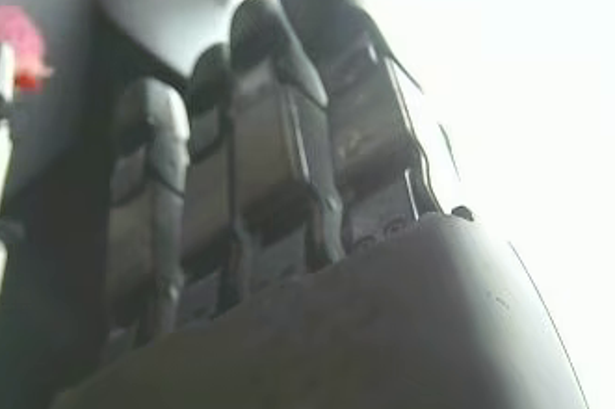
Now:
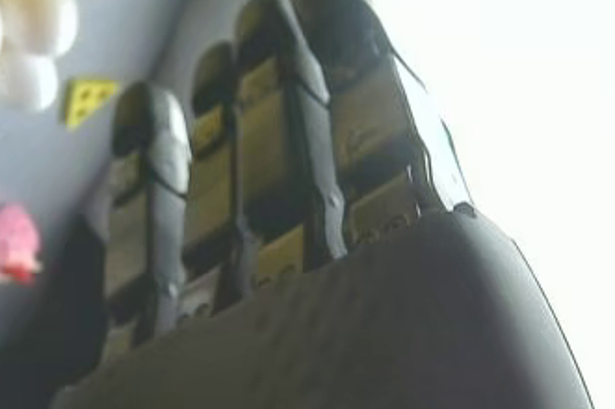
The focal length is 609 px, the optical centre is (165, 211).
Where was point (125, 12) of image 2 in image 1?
out of view
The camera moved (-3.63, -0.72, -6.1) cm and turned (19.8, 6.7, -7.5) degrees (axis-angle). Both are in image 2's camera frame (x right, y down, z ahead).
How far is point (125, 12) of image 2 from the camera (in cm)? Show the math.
Match in image 1: out of view, so can't triangulate
Estimated depth ≈ 43.5 cm
